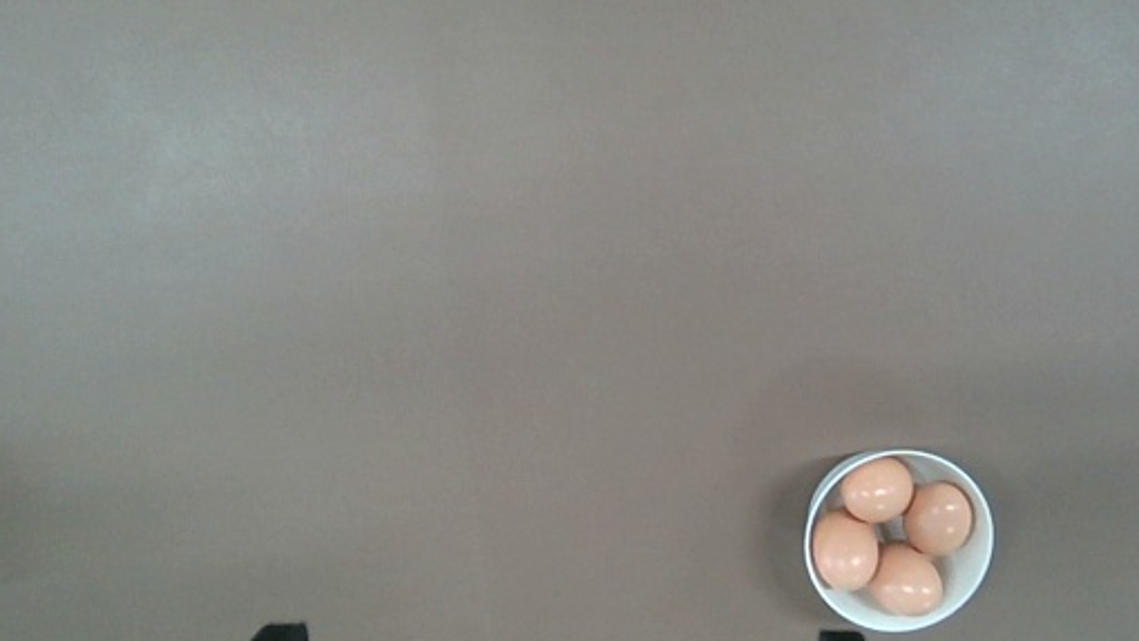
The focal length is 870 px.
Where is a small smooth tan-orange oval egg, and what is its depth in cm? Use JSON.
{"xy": [878, 488], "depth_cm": 53.5}
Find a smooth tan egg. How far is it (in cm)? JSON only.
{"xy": [939, 521], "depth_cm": 54.2}
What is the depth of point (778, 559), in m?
0.588
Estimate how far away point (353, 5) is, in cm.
54.3
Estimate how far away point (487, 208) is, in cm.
55.9
